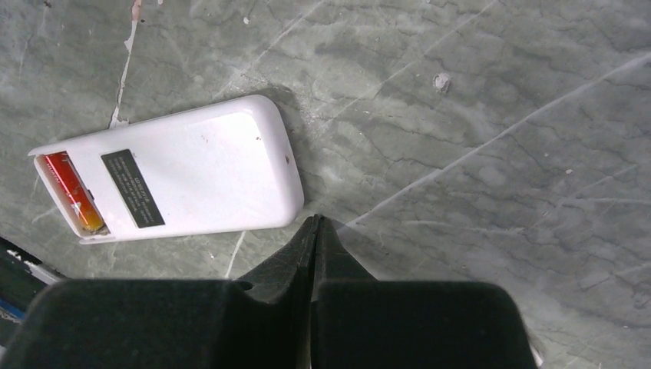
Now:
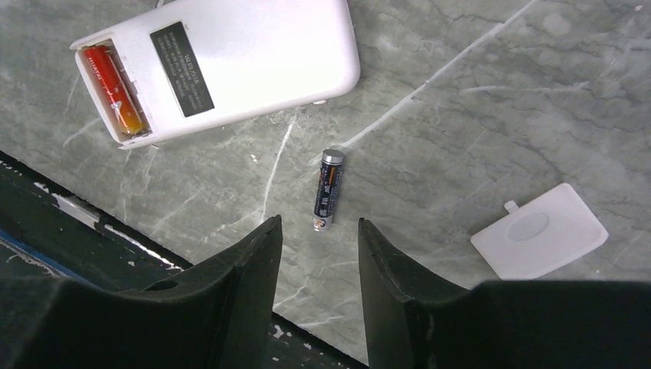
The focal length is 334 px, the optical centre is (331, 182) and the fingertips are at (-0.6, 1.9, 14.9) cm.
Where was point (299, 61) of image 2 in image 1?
[241, 197]
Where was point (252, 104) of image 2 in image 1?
[200, 226]
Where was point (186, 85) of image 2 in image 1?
[137, 202]
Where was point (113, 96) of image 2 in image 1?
[72, 197]
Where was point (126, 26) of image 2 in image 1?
[78, 144]
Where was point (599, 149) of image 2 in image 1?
[535, 285]
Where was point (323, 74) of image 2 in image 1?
[263, 211]
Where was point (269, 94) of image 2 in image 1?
[215, 220]
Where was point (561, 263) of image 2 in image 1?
out of view
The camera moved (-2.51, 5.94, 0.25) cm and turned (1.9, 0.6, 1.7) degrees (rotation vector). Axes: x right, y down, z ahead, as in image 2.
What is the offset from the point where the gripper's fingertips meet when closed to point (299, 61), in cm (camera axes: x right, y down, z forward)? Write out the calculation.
Match in image 1: (241, 197)
Lens distortion: small
Corrected for the turn = (241, 197) rotated by (-1.9, -0.6, -1.7) degrees = (238, 211)
Disparity in y = 211 - 61 = 150 px
Pixels from centre = 211 - 182 = 29 px
Depth = (focal length × move down - pixels from centre × move ahead) / disparity = (334 × 5.94 - 29 × 0.25) / 150 = (1983.96 - 7.25) / 150 = 1976.71 / 150 = 13.2 cm
Right of the camera = (x - centre x) × depth / focal length = (299 - 331) × 13.2 / 334 = -1.3 cm
Down from the camera = (y - centre y) × depth / focal length = (61 - 182) × 13.2 / 334 = -4.8 cm
Offset = (right, down, depth) - fingertips = (-1.3, -4.8, 13.2) - (-0.6, 1.9, 14.9) = (-0.7, -6.7, -1.7) cm
Would the fingertips close on that exact spot? no
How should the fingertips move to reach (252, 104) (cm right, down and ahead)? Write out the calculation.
Match in image 1: (200, 226)
Lens distortion: small
Corrected for the turn = (200, 226) rotated by (-1.9, -0.6, -1.7) degrees = (197, 241)
Disparity in y = 241 - 104 = 137 px
Pixels from centre = 241 - 182 = 59 px
Depth = (focal length × move down - pixels from centre × move ahead) / disparity = (334 × 5.94 - 59 × 0.25) / 137 = (1983.96 - 14.75) / 137 = 1969.21 / 137 = 14.4 cm
Right of the camera = (x - centre x) × depth / focal length = (252 - 331) × 14.4 / 334 = -3.4 cm
Down from the camera = (y - centre y) × depth / focal length = (104 - 182) × 14.4 / 334 = -3.4 cm
Offset = (right, down, depth) - fingertips = (-3.4, -3.4, 14.4) - (-0.6, 1.9, 14.9) = (-2.8, -5.3, -0.5) cm
Would the fingertips close on that exact spot? no
